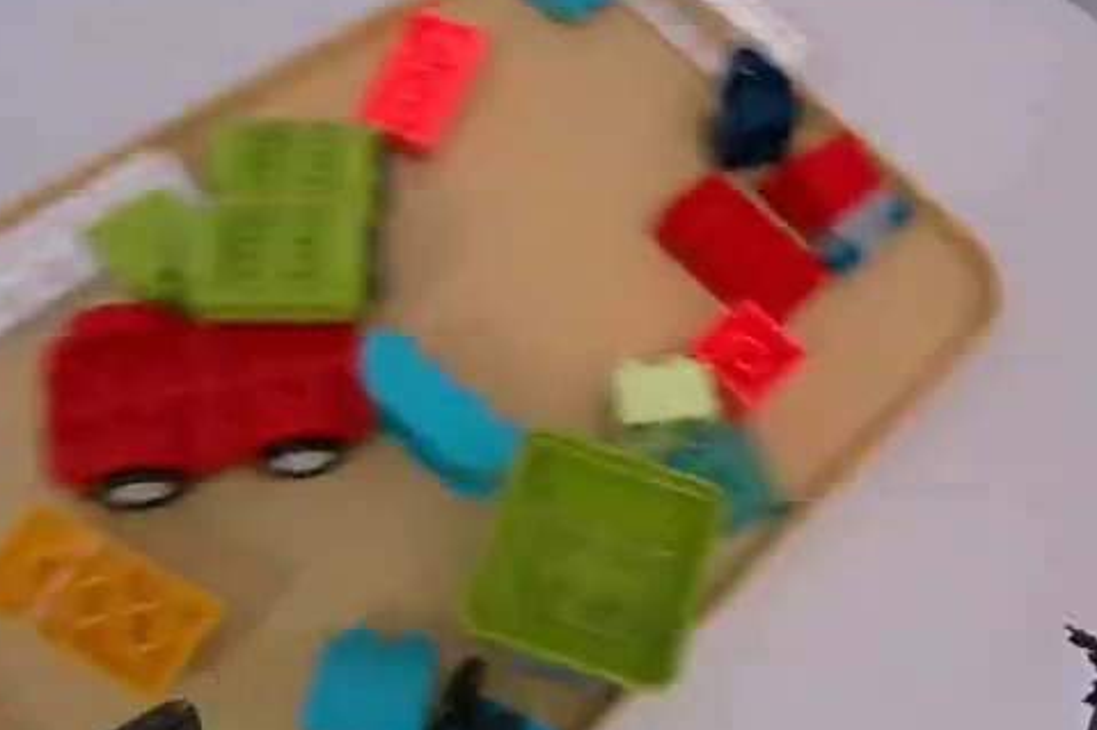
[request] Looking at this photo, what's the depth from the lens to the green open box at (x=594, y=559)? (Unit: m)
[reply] 0.277 m.
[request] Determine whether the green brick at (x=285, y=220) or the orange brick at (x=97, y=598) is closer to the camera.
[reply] The orange brick.
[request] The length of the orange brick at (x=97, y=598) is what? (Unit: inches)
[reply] 2.5 in.
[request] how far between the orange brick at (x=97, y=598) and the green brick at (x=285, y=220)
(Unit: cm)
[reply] 12.9 cm.
